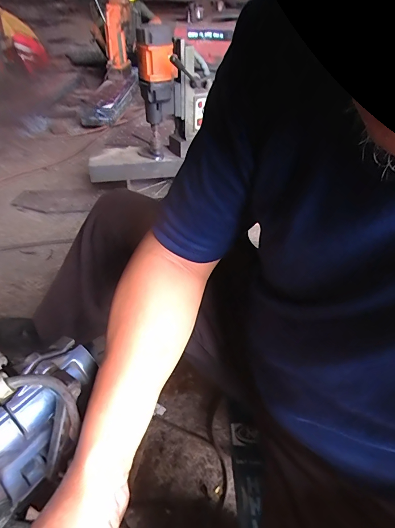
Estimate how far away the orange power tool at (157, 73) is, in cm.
120.2
